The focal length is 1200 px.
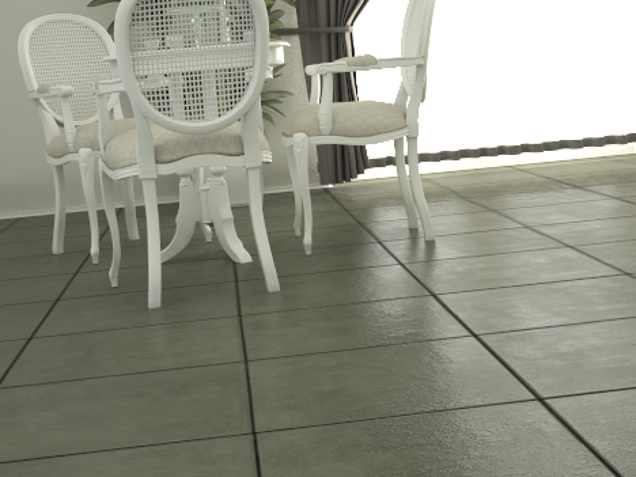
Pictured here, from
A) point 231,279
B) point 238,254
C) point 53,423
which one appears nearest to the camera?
point 53,423

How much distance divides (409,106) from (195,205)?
0.94 m

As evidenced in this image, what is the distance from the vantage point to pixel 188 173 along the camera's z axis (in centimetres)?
475

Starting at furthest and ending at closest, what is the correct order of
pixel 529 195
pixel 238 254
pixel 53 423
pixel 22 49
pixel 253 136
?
pixel 529 195 → pixel 22 49 → pixel 238 254 → pixel 253 136 → pixel 53 423

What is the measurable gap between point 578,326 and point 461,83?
434 cm

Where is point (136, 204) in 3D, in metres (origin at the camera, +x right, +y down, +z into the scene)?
(-1.08, -0.20, 7.16)

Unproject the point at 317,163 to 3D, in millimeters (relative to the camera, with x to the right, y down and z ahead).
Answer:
(-3, -449, 7181)

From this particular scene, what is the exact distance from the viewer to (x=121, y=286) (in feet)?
14.2

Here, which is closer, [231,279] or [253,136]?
[253,136]

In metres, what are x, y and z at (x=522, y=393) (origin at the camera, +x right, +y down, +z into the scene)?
(0.43, 0.32, 2.52)

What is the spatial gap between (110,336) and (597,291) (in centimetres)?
141

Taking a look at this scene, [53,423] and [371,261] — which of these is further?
[371,261]

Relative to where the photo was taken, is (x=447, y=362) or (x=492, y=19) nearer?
(x=447, y=362)

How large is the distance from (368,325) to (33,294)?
1.55 meters

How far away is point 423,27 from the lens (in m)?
4.63

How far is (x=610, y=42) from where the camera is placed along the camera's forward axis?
7.26m

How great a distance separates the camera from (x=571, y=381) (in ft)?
8.44

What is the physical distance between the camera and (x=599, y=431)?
222 centimetres

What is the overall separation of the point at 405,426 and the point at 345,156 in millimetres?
4671

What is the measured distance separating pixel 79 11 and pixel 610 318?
4.69 m

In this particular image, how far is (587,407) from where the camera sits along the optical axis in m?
2.38

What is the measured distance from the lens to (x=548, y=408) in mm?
2398

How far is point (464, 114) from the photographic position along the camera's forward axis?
7262mm
